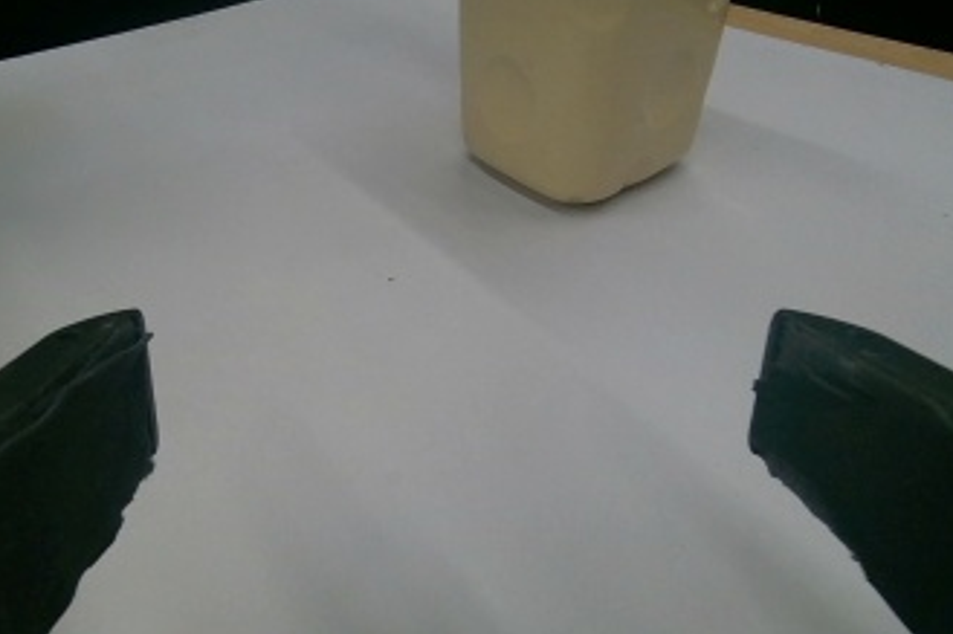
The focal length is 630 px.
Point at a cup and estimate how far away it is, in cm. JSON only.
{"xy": [589, 59], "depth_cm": 21.2}
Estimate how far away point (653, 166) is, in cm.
25.8
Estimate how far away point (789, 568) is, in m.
0.142
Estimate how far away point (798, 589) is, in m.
0.138
